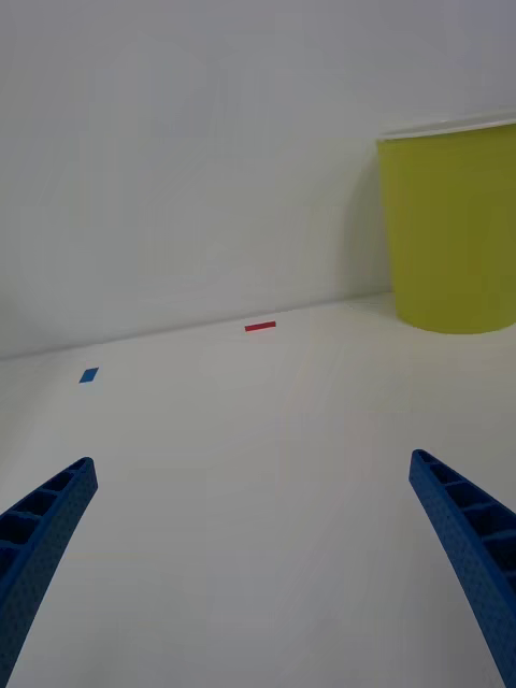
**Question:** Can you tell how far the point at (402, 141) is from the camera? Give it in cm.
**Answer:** 43.5 centimetres.

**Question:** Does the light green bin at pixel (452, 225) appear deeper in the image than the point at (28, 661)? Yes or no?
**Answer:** Yes

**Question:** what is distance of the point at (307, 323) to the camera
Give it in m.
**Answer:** Close to 0.611 metres.

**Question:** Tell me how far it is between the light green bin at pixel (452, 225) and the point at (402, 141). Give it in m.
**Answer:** My estimate is 0.102 metres.

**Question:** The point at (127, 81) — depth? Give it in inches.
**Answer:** The depth is 20.0 inches.

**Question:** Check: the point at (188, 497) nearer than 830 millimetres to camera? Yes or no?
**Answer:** Yes

